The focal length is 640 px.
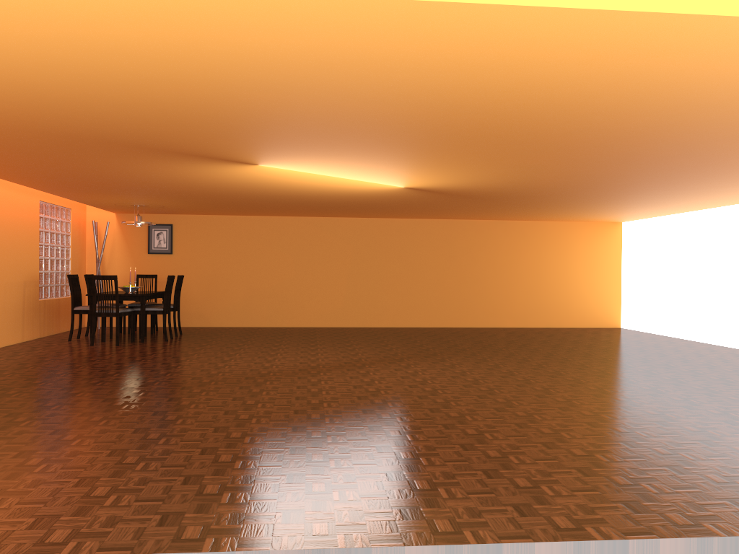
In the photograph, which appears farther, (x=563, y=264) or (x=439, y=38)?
(x=563, y=264)

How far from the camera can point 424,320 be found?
33.2 feet

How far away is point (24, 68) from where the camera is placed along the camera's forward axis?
2.73 metres

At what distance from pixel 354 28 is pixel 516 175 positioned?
357cm

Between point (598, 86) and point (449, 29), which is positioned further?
point (598, 86)

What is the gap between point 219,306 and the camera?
981 centimetres

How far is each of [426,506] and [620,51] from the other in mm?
1864

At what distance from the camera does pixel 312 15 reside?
213 centimetres

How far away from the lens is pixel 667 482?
8.70 feet

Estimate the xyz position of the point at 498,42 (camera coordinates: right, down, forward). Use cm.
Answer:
(47, -87, 236)

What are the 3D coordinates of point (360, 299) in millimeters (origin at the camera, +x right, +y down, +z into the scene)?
(-141, 356, 10009)

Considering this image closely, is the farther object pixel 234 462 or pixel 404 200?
pixel 404 200

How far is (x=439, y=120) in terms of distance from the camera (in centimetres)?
357

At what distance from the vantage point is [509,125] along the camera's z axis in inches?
145

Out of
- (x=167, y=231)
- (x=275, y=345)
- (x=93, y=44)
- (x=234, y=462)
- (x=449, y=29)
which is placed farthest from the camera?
(x=167, y=231)

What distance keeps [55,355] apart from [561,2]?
593 cm

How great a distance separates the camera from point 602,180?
19.0 ft

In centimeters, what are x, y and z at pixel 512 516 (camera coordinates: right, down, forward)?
(51, 85, 227)

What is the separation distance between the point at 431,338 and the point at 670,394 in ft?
13.1

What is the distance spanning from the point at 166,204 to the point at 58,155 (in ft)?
11.5

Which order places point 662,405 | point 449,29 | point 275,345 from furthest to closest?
point 275,345, point 662,405, point 449,29

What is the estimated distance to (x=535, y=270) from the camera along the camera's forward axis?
1027 centimetres

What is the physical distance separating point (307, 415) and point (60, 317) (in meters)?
6.13
